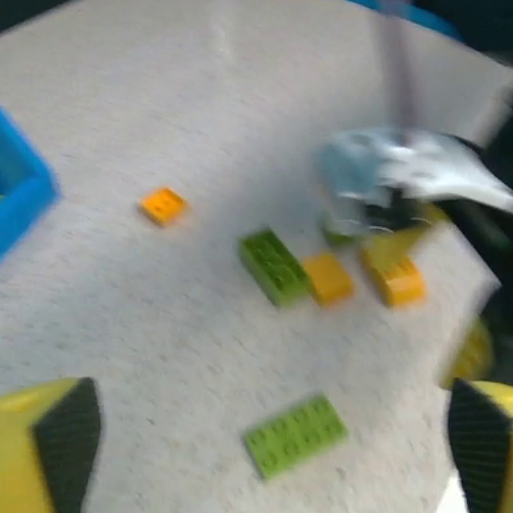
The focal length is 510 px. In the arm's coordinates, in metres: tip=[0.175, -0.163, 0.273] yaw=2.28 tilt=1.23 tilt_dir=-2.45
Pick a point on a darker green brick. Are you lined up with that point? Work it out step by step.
Darker green brick: at (274, 266)
Where the gripper would land if it went straight down: below the picture
Gap right in the picture ≈ 0.014 m
Gap up in the picture ≈ 0.219 m
Picture right, in the arm's axes = (cos(yaw), sin(yaw)) = (cos(2.28), sin(2.28)) = (-0.651, 0.759)
Picture up, in the arm's axes = (-sin(yaw), cos(yaw)) = (-0.759, -0.651)
Move = gap right × picture right + gap up × picture up = 0.014 × (-0.651, 0.759) + 0.219 × (-0.759, -0.651) = (-0.175, -0.132) m
New position = tip + move = (0.175, -0.163) + (-0.175, -0.132) = (0.000, -0.295) m
Distance to move = √((-0.175)² + (-0.132)²) = 0.219 m
Lined up (within 0.02 m)? 0.219 ≥ 0.02, so no
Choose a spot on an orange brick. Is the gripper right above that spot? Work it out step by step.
Orange brick: at (328, 278)
Where the gripper would land if it went straight down: below the picture
Gap right in the picture ≈ 0.058 m
Gap up in the picture ≈ 0.214 m
Picture right, in the arm's axes = (cos(yaw), sin(yaw)) = (cos(2.28), sin(2.28)) = (-0.651, 0.759)
Picture up, in the arm's axes = (-sin(yaw), cos(yaw)) = (-0.759, -0.651)
Move = gap right × picture right + gap up × picture up = 0.058 × (-0.651, 0.759) + 0.214 × (-0.759, -0.651) = (-0.200, -0.095) m
New position = tip + move = (0.175, -0.163) + (-0.200, -0.095) = (-0.025, -0.258) m
Distance to move = √((-0.200)² + (-0.095)²) = 0.221 m
Lined up (within 0.02 m)? 0.221 ≥ 0.02, so no
